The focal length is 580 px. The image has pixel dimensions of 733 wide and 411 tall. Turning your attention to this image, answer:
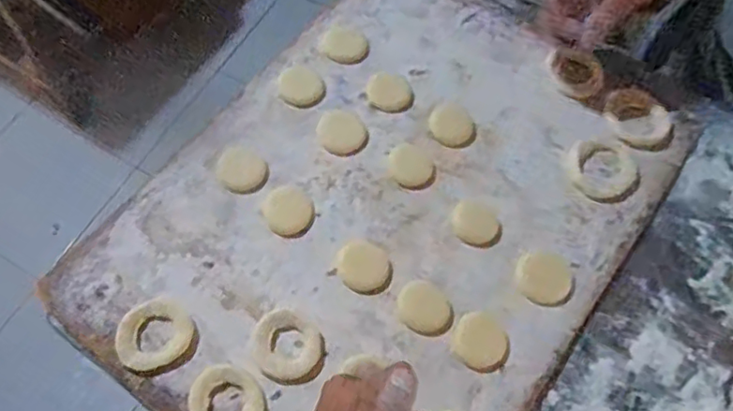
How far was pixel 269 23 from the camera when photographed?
659mm

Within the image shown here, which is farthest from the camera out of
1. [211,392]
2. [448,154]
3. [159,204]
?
[448,154]

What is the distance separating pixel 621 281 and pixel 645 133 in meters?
0.174

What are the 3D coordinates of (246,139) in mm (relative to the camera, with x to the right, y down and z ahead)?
(-127, -70, 603)

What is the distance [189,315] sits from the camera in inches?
20.46

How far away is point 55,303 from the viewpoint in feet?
1.672

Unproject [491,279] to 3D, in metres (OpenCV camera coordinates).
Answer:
(0.116, 0.071, 0.573)

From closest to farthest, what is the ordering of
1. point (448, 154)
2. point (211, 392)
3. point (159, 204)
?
1. point (211, 392)
2. point (159, 204)
3. point (448, 154)

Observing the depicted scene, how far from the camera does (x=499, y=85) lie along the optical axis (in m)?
0.677

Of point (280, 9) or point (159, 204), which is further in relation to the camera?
point (280, 9)

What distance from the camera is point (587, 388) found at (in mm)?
554

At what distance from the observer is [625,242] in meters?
0.616

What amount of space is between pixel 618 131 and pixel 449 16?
0.229 meters

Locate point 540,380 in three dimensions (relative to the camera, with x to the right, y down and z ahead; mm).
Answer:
(153, 158, 546)

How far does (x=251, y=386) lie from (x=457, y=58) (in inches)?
16.86

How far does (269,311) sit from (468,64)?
0.363 m

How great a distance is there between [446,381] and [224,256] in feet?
0.771

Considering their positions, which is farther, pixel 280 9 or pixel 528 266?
pixel 280 9

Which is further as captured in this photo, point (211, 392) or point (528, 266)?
point (528, 266)

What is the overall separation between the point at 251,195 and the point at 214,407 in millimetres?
207

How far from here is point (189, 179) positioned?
0.579m

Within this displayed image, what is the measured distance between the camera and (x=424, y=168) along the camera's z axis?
62.0 centimetres

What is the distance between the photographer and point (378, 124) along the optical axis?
24.88 inches
